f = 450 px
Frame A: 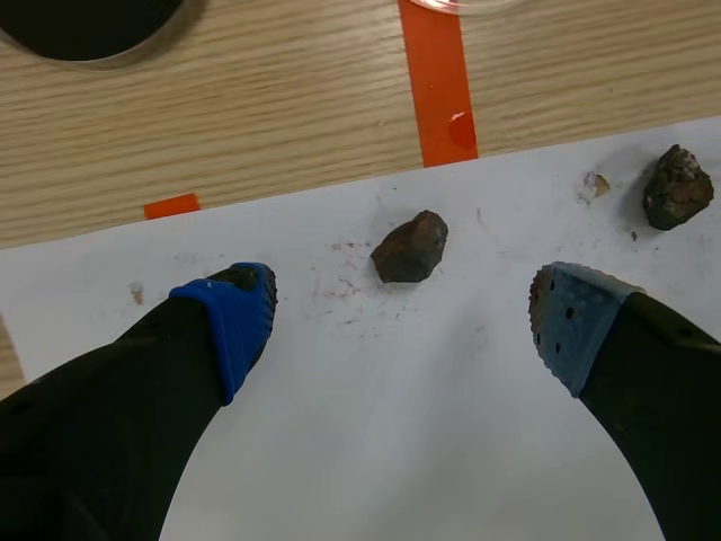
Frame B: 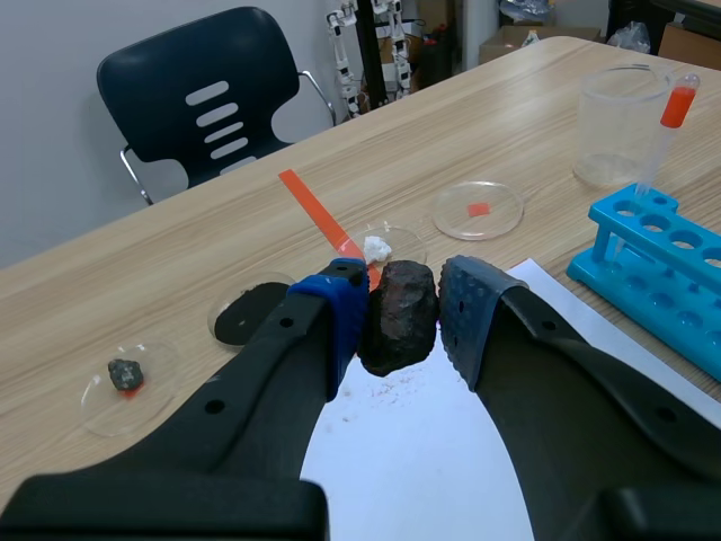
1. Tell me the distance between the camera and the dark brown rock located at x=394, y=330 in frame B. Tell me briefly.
It's about 13.7 cm away.
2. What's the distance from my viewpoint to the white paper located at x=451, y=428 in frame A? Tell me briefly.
It's 17.6 cm away.
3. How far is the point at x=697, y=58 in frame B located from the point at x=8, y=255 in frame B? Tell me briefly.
About 187.2 cm apart.
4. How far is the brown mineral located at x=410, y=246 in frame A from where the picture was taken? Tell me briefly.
Close to 14.5 cm.
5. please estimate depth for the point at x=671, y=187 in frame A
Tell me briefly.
It's about 14.2 cm away.
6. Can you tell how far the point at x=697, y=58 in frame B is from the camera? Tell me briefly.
About 102.3 cm.
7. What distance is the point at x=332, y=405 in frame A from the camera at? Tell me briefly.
Looks like 17.3 cm.
